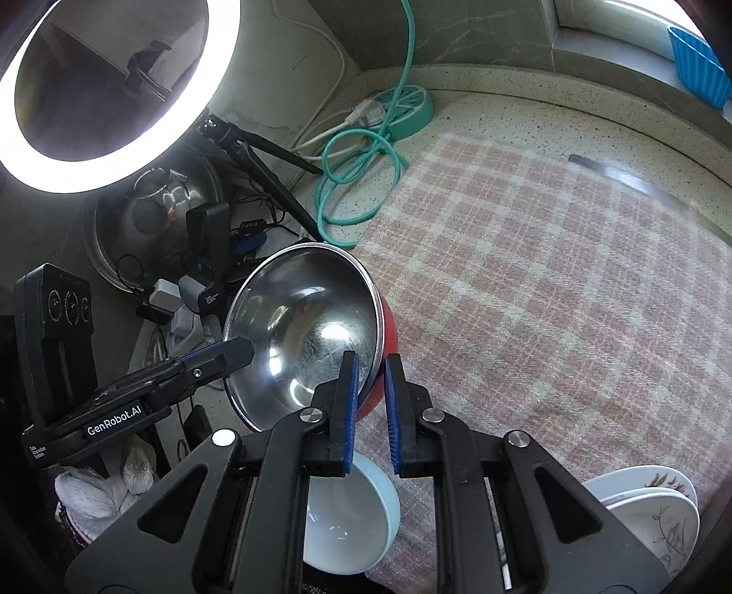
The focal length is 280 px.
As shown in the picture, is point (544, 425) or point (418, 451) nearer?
point (418, 451)

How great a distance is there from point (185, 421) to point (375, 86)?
69.0 centimetres

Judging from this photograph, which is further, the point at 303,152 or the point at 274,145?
the point at 303,152

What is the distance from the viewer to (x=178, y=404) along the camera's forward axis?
401 millimetres

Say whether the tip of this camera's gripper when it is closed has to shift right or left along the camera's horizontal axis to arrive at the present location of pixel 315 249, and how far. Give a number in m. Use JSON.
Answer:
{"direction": "left", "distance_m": 0.030}

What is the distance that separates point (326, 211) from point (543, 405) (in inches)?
13.32

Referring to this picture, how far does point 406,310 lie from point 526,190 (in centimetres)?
15.4

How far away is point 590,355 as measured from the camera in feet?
0.479

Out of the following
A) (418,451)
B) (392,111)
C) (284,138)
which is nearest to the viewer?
(418,451)

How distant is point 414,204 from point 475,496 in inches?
9.94

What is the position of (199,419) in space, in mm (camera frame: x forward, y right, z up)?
(348, -261, -203)

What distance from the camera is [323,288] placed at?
17.8 cm

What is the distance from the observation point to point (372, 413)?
21.5 centimetres

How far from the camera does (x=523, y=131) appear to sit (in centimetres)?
26.7

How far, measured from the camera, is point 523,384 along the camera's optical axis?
6.56 inches

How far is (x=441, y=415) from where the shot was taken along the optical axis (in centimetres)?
7.7

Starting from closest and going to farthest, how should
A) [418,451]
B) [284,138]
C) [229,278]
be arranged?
[418,451]
[229,278]
[284,138]

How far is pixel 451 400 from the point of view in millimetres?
188

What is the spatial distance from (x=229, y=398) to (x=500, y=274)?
209mm

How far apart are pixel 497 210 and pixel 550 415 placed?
0.170 metres

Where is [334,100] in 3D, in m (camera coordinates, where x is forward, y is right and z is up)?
(0.417, -0.058, 0.334)

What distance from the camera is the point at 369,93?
0.448m

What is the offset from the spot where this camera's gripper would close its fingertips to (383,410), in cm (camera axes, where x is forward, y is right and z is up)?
(8.3, 1.2, -6.1)

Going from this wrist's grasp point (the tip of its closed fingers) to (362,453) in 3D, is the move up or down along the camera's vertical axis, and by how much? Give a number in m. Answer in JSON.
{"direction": "down", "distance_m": 0.100}

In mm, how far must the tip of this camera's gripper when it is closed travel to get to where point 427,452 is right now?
65

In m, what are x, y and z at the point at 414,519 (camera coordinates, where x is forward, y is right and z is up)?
(0.163, 0.037, -0.180)

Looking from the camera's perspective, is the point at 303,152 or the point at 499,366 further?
the point at 303,152
